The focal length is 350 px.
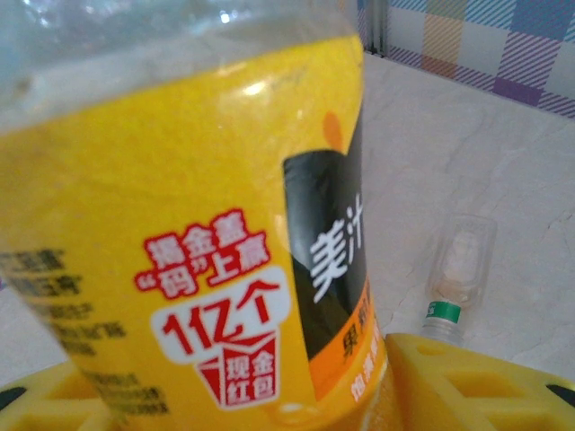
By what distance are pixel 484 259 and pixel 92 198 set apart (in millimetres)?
486

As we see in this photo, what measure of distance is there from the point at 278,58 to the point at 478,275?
0.46m

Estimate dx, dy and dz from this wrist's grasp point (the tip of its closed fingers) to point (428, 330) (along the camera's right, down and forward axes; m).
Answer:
(0.154, 0.086, 0.280)

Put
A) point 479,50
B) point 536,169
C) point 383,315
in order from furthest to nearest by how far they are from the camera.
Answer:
point 479,50, point 536,169, point 383,315

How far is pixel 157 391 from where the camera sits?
5.1 cm

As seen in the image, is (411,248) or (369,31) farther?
(369,31)

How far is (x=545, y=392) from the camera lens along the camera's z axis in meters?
0.06

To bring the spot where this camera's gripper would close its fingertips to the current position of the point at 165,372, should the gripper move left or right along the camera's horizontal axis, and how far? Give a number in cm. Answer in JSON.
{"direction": "left", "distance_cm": 1.8}

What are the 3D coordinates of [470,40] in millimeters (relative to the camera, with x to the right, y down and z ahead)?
(369, -345, 685)

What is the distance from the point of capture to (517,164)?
1.716ft

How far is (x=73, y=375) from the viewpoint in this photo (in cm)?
6.7

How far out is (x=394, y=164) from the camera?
576 mm

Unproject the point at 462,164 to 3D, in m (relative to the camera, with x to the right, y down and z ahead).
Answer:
(0.280, -0.081, 0.546)

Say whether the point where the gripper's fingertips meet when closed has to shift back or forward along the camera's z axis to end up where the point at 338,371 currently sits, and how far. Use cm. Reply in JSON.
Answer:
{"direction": "back", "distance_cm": 3.3}

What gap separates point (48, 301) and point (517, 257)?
1.660ft

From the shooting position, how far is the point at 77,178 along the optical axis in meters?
0.04

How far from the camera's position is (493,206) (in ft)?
1.60

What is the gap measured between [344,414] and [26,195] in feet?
0.20

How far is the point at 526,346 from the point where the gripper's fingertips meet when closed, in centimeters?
39.3

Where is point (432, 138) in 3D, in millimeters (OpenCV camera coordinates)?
(255, -132, 596)

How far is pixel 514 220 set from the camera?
0.47m

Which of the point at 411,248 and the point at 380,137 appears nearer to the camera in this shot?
the point at 411,248

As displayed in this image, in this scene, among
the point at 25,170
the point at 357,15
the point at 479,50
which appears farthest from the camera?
the point at 357,15

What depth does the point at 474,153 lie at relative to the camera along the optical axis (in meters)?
0.55

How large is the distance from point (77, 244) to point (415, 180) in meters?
0.56

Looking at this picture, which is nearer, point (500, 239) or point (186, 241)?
point (186, 241)
